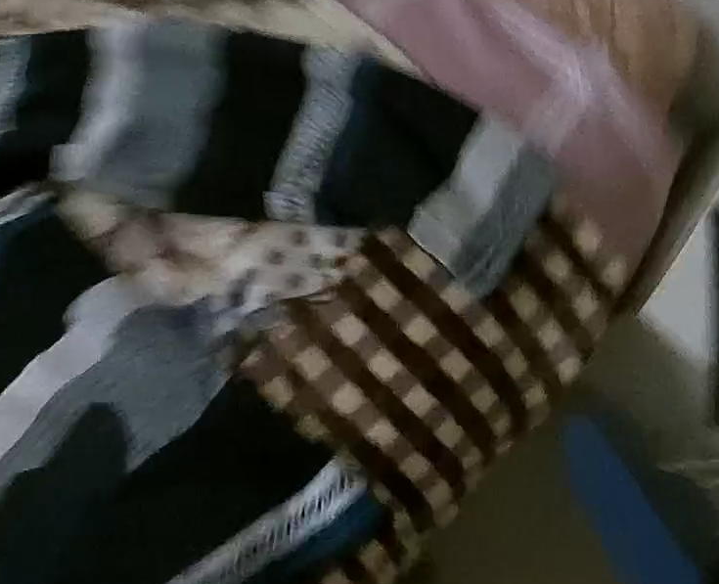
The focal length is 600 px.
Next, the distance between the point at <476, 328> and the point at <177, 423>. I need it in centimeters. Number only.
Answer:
13.7
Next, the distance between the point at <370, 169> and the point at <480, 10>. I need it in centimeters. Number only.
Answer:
11.4
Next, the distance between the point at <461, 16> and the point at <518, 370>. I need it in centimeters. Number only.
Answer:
17.9
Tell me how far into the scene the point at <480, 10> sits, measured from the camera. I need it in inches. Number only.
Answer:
11.2
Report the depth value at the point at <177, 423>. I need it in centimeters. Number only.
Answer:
25.3
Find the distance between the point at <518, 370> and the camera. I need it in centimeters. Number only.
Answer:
25.9
